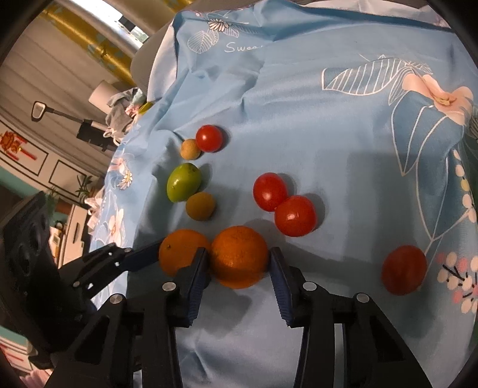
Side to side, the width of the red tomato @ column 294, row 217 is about 3 cm.
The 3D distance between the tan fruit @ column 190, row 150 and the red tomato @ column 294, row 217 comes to 15 cm.
